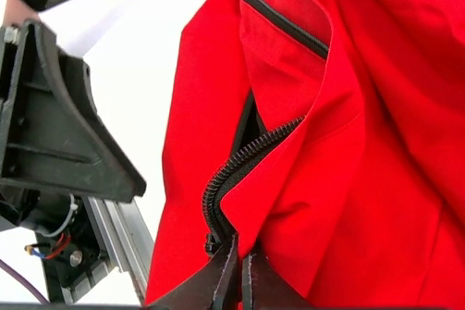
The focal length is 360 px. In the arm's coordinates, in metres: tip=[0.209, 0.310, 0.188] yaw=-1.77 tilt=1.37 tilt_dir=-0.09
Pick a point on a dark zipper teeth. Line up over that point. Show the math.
Dark zipper teeth: pixel (283, 23)
Where the gripper would land: (327, 302)
Offset right in the image ≈ 0.023 m, ignoring height (the point only appears left of the landing spot because of the viewpoint)
Offset up in the image ≈ 0.115 m
Image right, in the arm's axes = (cos(yaw), sin(yaw)) = (cos(-1.77), sin(-1.77)) = (-0.198, -0.980)
Image up, in the arm's axes = (-sin(yaw), cos(yaw)) = (0.980, -0.198)
Move = offset right · image right + offset up · image up = 0.023 · (-0.198, -0.980) + 0.115 · (0.980, -0.198) = (0.108, -0.045) m
Target = tip + move = (0.209, 0.310) + (0.108, -0.045) = (0.317, 0.265) m
Length of the move = √(0.108² + (-0.045)²) = 0.117 m
Lined up before the move (within 0.02 m)? 0.117 ≥ 0.02, so no
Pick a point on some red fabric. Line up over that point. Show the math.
Red fabric: pixel (407, 195)
Where the gripper would land: (327, 302)
Offset right in the image ≈ 0.063 m
Offset up in the image ≈ 0.071 m
Image right, in the arm's axes = (cos(yaw), sin(yaw)) = (cos(-1.77), sin(-1.77)) = (-0.198, -0.980)
Image up, in the arm's axes = (-sin(yaw), cos(yaw)) = (0.980, -0.198)
Move = offset right · image right + offset up · image up = 0.063 · (-0.198, -0.980) + 0.071 · (0.980, -0.198) = (0.057, -0.076) m
Target = tip + move = (0.209, 0.310) + (0.057, -0.076) = (0.266, 0.234) m
Length of the move = √(0.057² + (-0.076)²) = 0.095 m
Lined up before the move (within 0.02 m)? 0.095 ≥ 0.02, so no
